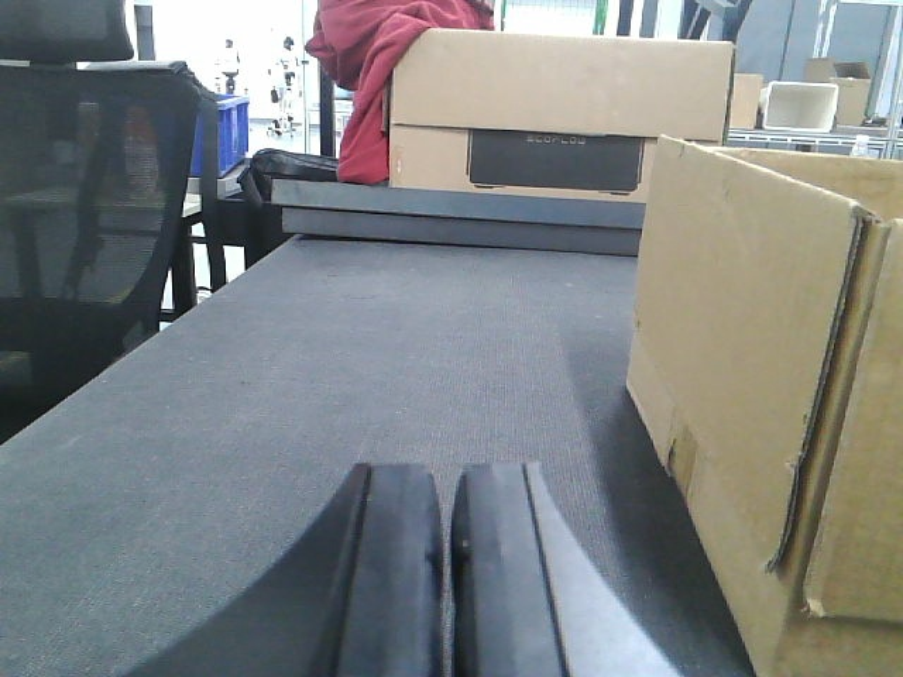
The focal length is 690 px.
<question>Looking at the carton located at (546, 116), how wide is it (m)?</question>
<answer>0.209 m.</answer>
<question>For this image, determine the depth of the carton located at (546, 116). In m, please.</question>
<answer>0.950 m.</answer>
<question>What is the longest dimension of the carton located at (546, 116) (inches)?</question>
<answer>17.8 in.</answer>
